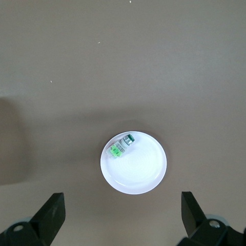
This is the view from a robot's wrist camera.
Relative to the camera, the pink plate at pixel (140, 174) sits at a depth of five hundred sixty-five millimetres.
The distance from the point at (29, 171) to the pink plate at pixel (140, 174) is three hundred thirty millimetres.
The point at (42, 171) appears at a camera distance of five hundred ninety-nine millimetres.
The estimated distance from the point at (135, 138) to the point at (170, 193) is one hundred ninety-three millimetres.
